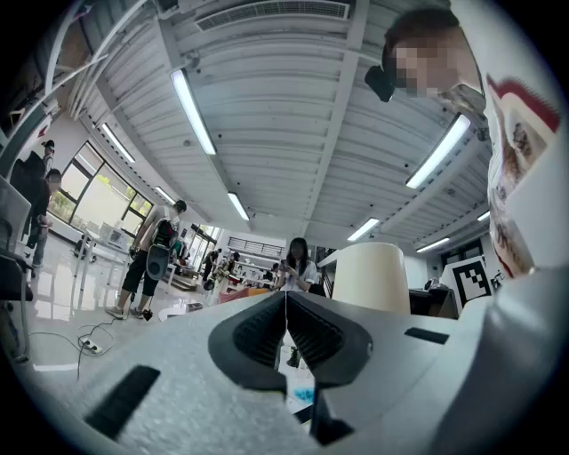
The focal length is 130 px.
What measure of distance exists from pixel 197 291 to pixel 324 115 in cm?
599.2

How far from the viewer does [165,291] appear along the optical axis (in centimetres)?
275.9

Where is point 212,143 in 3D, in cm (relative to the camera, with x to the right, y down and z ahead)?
(-100.7, -116.5, 157.8)

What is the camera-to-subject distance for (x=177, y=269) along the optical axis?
4.842 meters

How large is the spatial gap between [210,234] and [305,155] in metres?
6.311

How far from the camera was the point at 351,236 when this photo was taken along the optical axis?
10.836 feet

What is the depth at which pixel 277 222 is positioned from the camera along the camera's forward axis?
4.376 metres

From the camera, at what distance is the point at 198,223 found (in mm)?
5535

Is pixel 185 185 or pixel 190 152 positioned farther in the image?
pixel 185 185

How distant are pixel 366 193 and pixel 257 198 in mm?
2500

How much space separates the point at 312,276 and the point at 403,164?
222.2 cm

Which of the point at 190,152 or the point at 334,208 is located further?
the point at 334,208

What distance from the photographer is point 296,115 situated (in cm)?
142.8

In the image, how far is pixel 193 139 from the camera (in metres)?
1.868

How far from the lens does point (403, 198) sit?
2237 millimetres

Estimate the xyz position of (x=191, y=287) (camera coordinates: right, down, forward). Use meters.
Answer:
(-3.383, 2.224, 4.060)

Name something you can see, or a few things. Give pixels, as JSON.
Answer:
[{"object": "cup", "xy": [371, 277]}]

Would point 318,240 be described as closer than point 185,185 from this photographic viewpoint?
No
